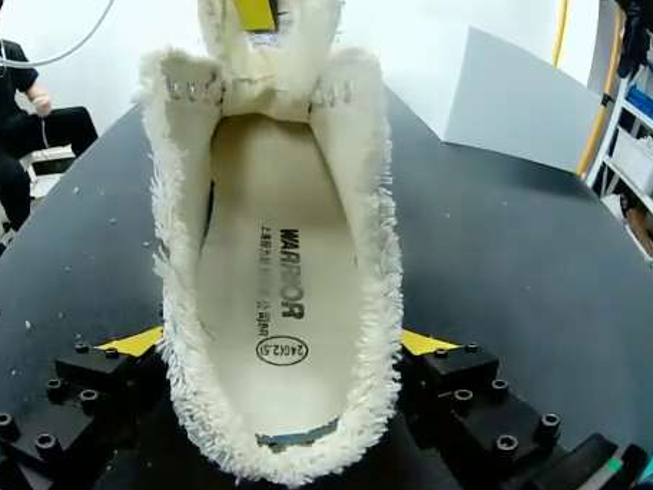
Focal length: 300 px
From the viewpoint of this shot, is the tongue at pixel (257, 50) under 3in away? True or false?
false
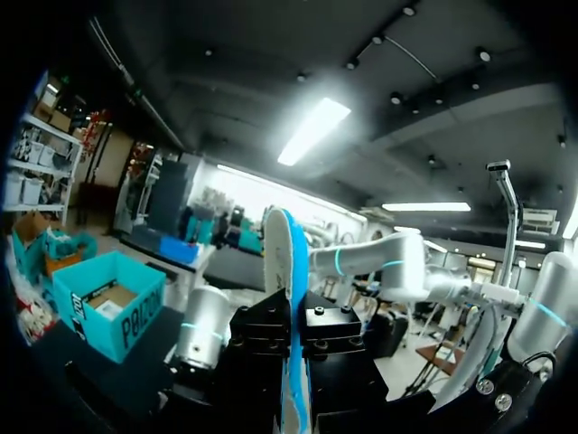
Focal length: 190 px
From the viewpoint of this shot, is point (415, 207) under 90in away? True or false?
false
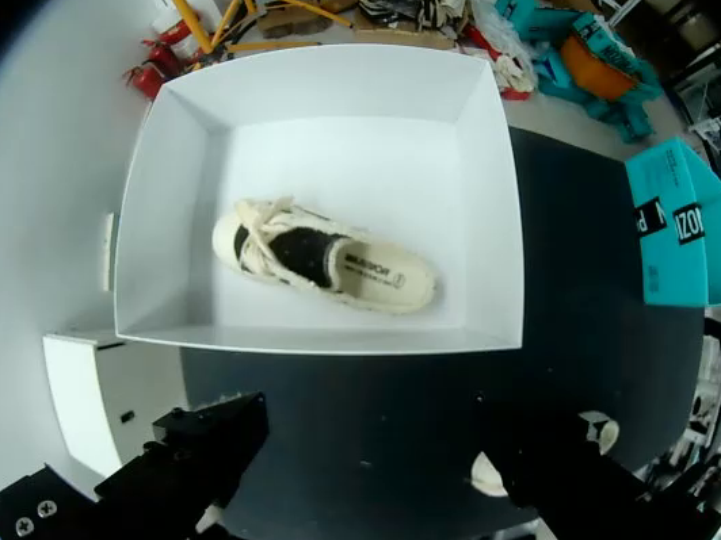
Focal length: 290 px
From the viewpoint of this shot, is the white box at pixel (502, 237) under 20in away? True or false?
true
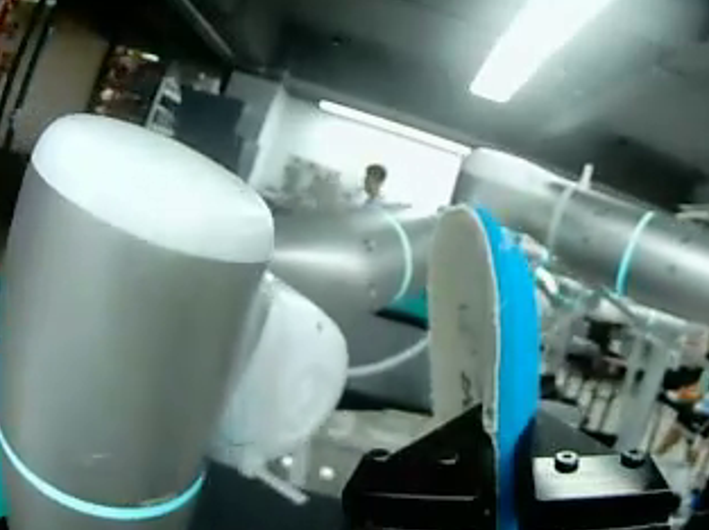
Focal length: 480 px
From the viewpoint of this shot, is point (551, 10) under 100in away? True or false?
true
